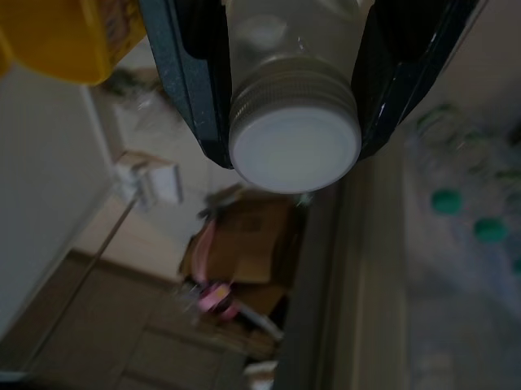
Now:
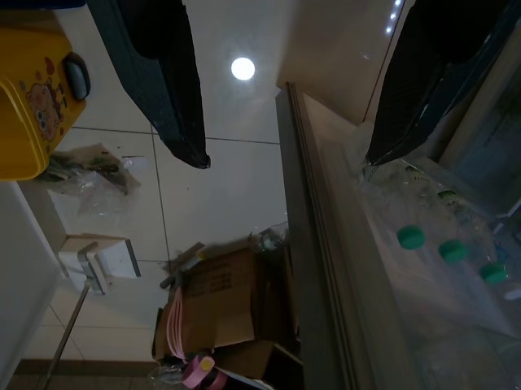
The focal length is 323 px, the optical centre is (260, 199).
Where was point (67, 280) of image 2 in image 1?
[118, 191]
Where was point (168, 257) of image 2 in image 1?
[209, 191]
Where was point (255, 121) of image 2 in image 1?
hidden
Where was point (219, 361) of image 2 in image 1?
[236, 290]
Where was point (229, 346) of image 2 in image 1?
[245, 282]
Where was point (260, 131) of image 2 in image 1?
hidden
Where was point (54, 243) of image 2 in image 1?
[111, 154]
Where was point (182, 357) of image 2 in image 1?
[203, 280]
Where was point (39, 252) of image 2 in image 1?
[98, 159]
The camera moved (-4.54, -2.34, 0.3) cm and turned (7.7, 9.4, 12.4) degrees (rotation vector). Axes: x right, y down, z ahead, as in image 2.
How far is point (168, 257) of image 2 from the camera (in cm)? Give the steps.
In image 1: (209, 191)
Lens distortion: small
With the camera's turn undone = (209, 191) rotated by (-7.7, -9.4, -12.4) degrees = (157, 253)
Disparity in x = 157 - 168 = -11 px
Pixels from centre = 157 - 260 = -103 px
Depth = (focal length × move right - pixels from centre × move ahead) / disparity = (323 × (-4.54) - (-103) × 0.3) / (-11) = (-1466.42 - (-30.9)) / (-11) = -1435.52 / (-11) = 130.5 cm
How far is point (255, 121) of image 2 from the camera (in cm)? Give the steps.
In image 1: hidden, so can't triangulate
Depth ≈ 91.4 cm
